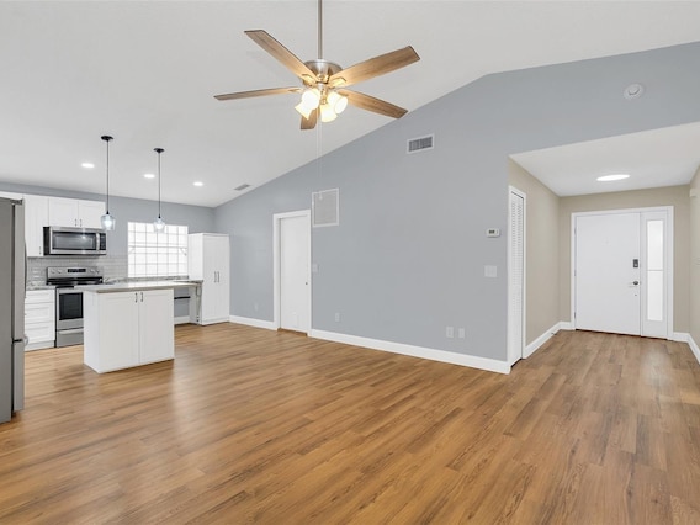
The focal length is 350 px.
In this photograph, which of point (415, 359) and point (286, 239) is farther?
point (286, 239)

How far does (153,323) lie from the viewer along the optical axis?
4.49 m

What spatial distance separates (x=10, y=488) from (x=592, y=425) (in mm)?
3998

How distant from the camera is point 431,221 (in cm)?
471

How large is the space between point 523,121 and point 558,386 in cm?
291

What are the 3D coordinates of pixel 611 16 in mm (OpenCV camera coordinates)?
(2186, -2056, 2987)

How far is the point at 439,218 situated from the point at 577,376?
2410 mm

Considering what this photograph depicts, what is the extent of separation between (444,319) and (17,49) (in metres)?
4.99

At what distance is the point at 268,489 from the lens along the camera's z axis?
6.67 feet

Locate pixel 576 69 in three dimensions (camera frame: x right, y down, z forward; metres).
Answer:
(2.33, -1.99, 3.67)

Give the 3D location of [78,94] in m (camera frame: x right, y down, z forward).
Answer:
(-2.75, -1.70, 3.52)

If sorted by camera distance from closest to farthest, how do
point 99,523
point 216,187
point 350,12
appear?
point 99,523 → point 350,12 → point 216,187

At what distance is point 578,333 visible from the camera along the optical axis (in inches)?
248

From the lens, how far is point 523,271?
183 inches

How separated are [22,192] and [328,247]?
5.02 m

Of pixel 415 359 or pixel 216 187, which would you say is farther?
pixel 216 187

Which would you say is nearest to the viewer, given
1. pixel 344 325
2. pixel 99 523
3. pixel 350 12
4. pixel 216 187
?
pixel 99 523

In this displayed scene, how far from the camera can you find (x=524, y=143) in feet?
13.2

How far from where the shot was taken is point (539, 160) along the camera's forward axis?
432cm

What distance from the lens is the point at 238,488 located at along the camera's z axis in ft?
6.68

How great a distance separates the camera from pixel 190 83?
3601 millimetres

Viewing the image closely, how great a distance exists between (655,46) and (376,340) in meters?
4.42

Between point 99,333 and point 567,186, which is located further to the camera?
point 567,186
